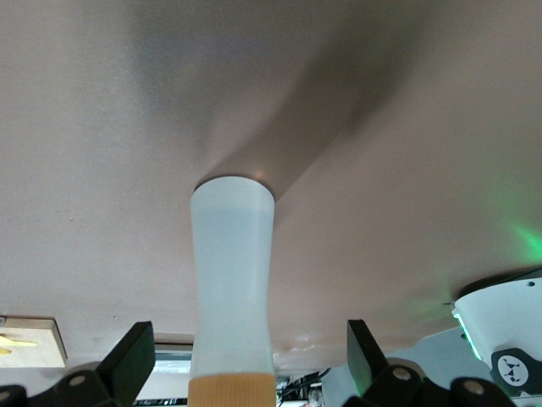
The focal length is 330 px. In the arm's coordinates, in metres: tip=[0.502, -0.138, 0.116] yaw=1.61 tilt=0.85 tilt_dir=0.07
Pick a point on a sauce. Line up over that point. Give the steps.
Sauce: pixel (231, 298)
Spot straight below the gripper: (250, 148)
Error right in the image ≈ -0.015 m
Error up in the image ≈ -0.044 m
Image right, in the arm's axes = (cos(yaw), sin(yaw)) = (cos(1.61), sin(1.61)) = (-0.039, 0.999)
Image up, in the arm's axes = (-sin(yaw), cos(yaw)) = (-0.999, -0.039)
Move = error right × image right + error up × image up = -0.015 × (-0.039, 0.999) + (-0.044) × (-0.999, -0.039) = (0.045, -0.013) m
Goal = tip + move = (0.502, -0.138) + (0.045, -0.013) = (0.547, -0.151) m
Distance to move = √(0.045² + (-0.013)²) = 0.047 m
Lined up to begin with (within 0.02 m)? 0.047 ≥ 0.02, so no
